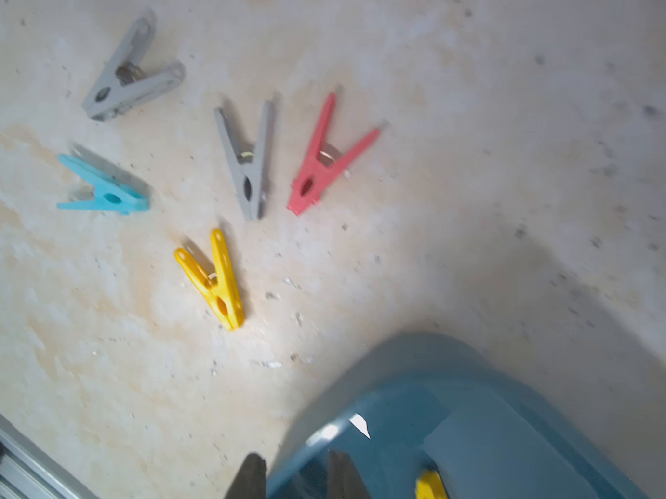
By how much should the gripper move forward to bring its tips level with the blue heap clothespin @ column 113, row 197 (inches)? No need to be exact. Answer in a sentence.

The axial distance from the jaws to the blue heap clothespin @ column 113, row 197 is 5 in.

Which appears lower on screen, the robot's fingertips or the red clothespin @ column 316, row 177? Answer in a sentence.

In the photo, the robot's fingertips appear lower than the red clothespin @ column 316, row 177.

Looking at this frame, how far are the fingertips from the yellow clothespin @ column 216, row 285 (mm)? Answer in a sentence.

The straight-line distance between the gripper tips and the yellow clothespin @ column 216, row 285 is 114 mm.

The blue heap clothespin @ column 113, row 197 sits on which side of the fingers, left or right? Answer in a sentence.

For alignment with the blue heap clothespin @ column 113, row 197, the direction of travel is left.

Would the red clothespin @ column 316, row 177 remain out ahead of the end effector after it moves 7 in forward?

No

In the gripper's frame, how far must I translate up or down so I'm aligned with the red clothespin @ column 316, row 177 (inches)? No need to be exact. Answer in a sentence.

For the arm to point straight at the red clothespin @ column 316, row 177, its up/down shift in the gripper's own frame is 2 in up.

